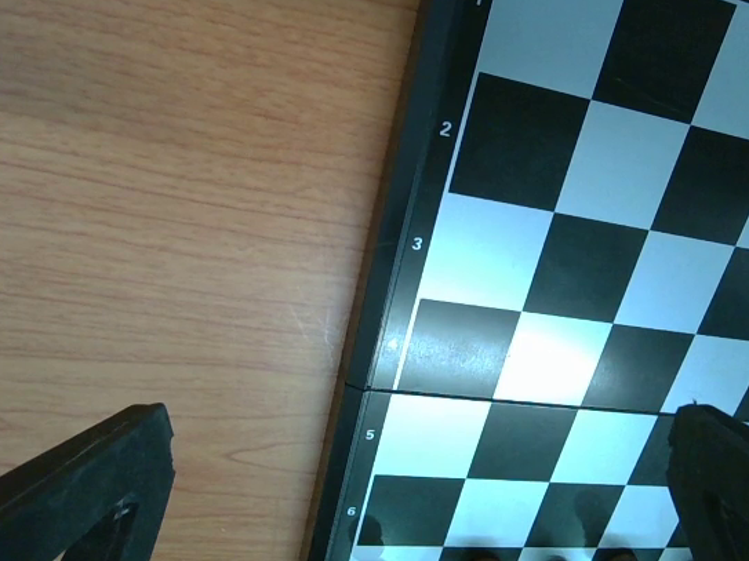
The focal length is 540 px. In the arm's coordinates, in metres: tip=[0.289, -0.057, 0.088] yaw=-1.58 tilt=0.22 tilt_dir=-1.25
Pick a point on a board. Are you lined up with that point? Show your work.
Board: at (620, 241)
Where the gripper would land: (376, 291)
Error right in the image ≈ 0.072 m
Error up in the image ≈ 0.010 m
Image right, in the arm's axes = (cos(yaw), sin(yaw)) = (cos(-1.58), sin(-1.58)) = (-0.009, -1.000)
Image up, in the arm's axes = (-sin(yaw), cos(yaw)) = (1.000, -0.009)
Move = error right * image right + error up * image up = 0.072 * (-0.009, -1.000) + 0.010 * (1.000, -0.009) = (0.009, -0.072) m
New position = tip + move = (0.289, -0.057) + (0.009, -0.072) = (0.298, -0.129) m
Length of the move = sqrt(0.009^2 + (-0.072)^2) = 0.073 m
Lined up (within 0.02 m)? 0.073 >= 0.02, so no
